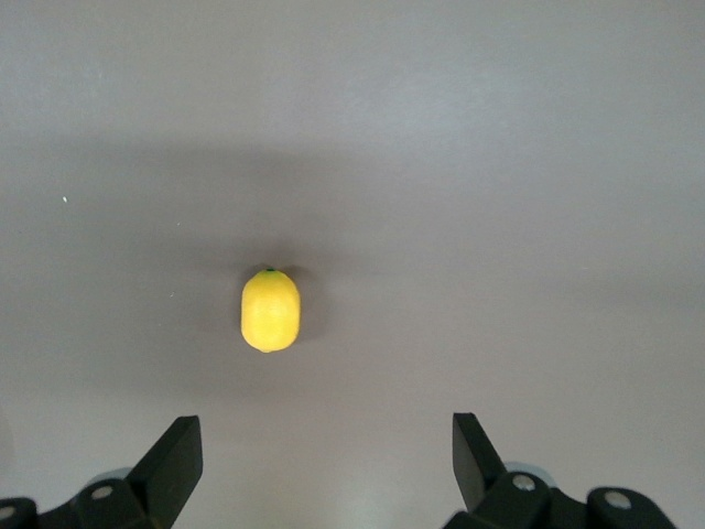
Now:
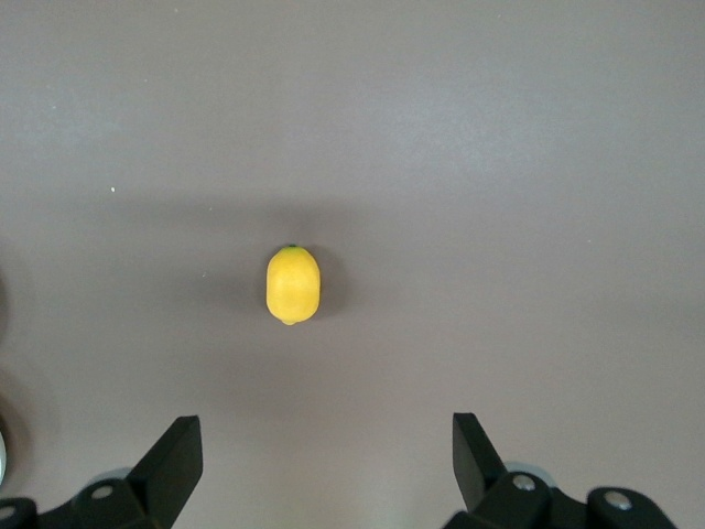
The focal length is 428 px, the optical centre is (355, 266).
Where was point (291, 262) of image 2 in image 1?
[268, 290]
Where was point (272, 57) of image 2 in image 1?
[246, 56]
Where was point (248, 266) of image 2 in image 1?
[220, 286]
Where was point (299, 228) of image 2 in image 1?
[276, 247]
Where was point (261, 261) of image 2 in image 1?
[235, 282]
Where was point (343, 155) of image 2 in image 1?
[326, 169]
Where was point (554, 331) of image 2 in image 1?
[543, 354]
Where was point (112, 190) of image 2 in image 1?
[63, 201]
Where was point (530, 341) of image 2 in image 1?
[518, 364]
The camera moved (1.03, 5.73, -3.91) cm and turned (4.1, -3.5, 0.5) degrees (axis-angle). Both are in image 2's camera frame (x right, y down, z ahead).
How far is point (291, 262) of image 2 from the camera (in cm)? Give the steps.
In image 1: (268, 290)
Lens distortion: small
With the camera's turn undone = (268, 290) rotated by (-4.1, 3.5, -0.5) degrees = (295, 321)
Shift in y = 321 - 262 = 59 px
Pixels from centre = 321 - 266 = 55 px
Depth = (focal length * move down - pixels from centre * move ahead) / shift = (428 * 5.73 - 55 * (-3.91)) / 59 = (2452.44 - (-215.05)) / 59 = 2667.49 / 59 = 45.2 cm
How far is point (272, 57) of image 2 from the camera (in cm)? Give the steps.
In image 1: (246, 56)
Lens distortion: small
With the camera's turn undone = (246, 56) rotated by (-4.1, 3.5, -0.5) degrees = (275, 96)
Shift in y = 96 - 57 = 39 px
Pixels from centre = 96 - 266 = -170 px
Depth = (focal length * move down - pixels from centre * move ahead) / shift = (428 * 5.73 - (-170) * (-3.91)) / 39 = (2452.44 - 664.7) / 39 = 1787.74 / 39 = 45.8 cm
